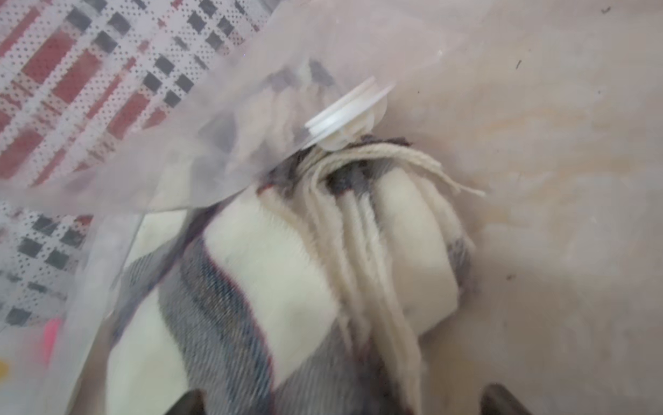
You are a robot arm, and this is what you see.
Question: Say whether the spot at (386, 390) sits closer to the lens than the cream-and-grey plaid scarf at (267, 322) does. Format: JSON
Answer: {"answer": true}

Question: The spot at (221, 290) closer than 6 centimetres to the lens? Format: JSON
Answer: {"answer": false}

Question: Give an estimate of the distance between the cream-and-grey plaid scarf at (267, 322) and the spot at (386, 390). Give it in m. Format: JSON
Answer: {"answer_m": 0.050}

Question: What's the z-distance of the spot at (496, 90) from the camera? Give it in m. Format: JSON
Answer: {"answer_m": 0.214}

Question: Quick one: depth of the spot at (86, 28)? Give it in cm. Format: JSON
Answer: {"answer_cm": 47.7}

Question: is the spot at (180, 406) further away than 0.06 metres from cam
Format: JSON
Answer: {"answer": true}

